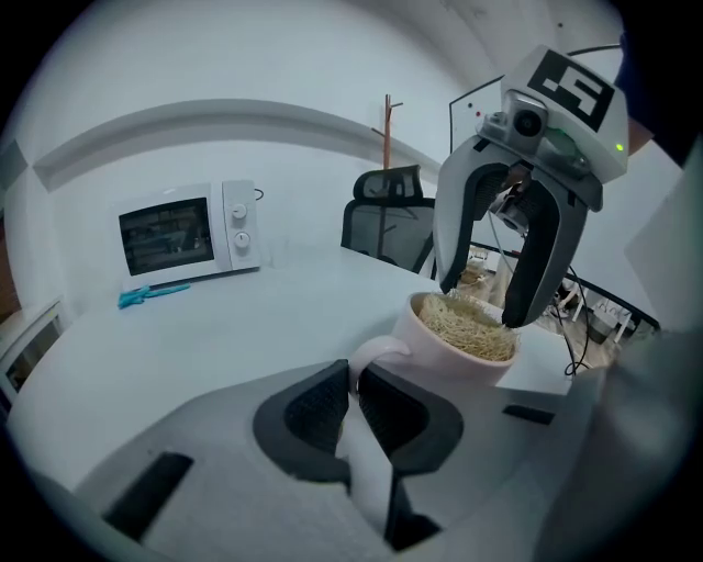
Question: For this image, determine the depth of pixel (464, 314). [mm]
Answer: ~113 mm

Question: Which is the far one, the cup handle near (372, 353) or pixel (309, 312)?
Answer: pixel (309, 312)

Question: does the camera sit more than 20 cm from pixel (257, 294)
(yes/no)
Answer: yes

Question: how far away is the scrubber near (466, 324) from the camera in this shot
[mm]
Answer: ~102 mm

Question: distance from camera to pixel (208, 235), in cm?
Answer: ~34.2 cm

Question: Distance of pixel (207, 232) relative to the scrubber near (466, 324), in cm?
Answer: ~53.3 cm

